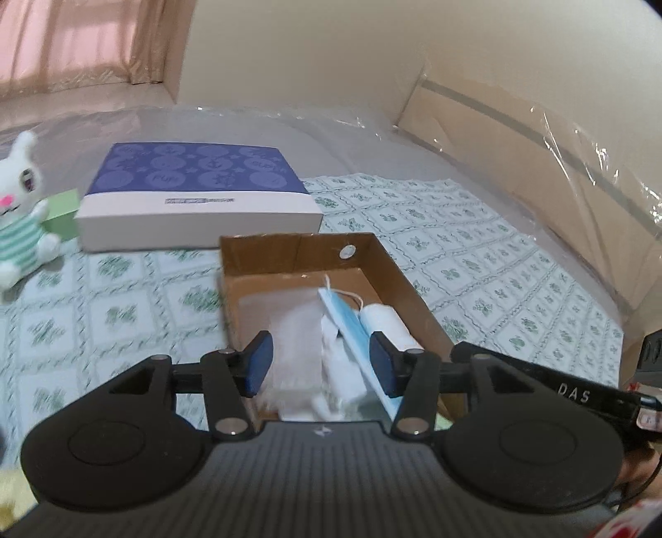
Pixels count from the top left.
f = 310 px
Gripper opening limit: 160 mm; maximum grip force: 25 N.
i need the depth for the cardboard box near x=389, y=265
(in inches) No need to be exact. Answer in a sentence.
=> In camera coordinates, the cardboard box near x=389, y=265 has a depth of 16in.
Is distance camera to point x=386, y=78 smaller than 25in? Yes or no?
=> No.
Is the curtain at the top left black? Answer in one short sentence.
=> No, the curtain is pink.
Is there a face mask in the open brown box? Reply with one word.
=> Yes
Point x=519, y=89 is how far from the camera (inches)? No need to be exact. Answer in a sentence.
=> In camera coordinates, point x=519, y=89 has a depth of 43in.
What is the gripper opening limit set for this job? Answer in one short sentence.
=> The gripper opening limit is 160 mm.
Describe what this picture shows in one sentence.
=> A black gripper with blue-tipped fingers faces an open brown box of white and light blue items on a patterned cloth, with a blue-and-white box and a white stuffed toy nearby.
Now determine: point x=235, y=334 or point x=419, y=299, which is farther from the camera? Answer in a sentence.
=> Between point x=235, y=334 and point x=419, y=299, the more distant from the lens is point x=419, y=299.
